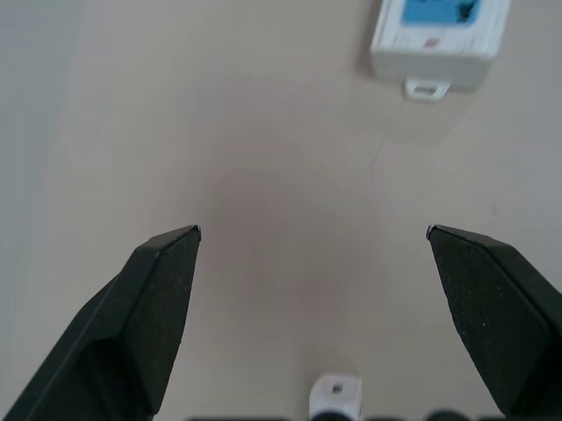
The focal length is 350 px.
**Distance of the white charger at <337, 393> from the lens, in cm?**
16.1 cm

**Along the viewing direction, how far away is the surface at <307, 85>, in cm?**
21.5 cm

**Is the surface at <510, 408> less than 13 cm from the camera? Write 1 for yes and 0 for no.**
1

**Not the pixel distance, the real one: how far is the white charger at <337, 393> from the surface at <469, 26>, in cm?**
18.2 cm

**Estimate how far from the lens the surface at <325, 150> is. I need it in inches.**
8.1 in

